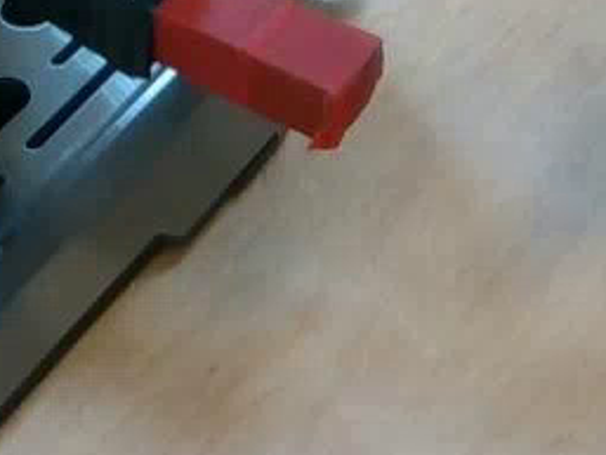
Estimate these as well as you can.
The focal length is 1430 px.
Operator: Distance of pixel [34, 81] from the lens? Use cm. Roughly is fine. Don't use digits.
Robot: forty-three centimetres
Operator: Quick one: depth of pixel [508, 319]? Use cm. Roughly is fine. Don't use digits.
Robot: forty-five centimetres
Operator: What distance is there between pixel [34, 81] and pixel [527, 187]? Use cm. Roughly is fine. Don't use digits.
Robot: seventeen centimetres
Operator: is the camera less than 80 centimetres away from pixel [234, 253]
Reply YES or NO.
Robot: YES
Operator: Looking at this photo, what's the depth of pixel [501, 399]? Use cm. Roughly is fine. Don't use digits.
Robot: forty-three centimetres
